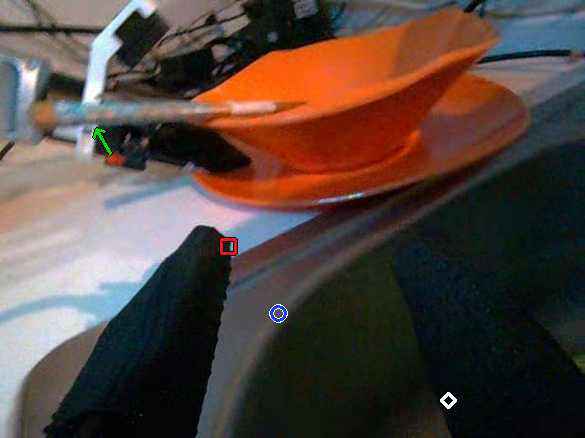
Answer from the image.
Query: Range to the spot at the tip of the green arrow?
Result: ~23.2 cm.
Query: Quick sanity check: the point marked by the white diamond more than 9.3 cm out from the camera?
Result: No.
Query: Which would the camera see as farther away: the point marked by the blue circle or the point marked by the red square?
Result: The point marked by the blue circle.
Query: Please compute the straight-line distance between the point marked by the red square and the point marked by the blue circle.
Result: ~6.4 cm.
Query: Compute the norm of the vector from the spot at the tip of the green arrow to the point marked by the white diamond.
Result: ~24.2 cm.
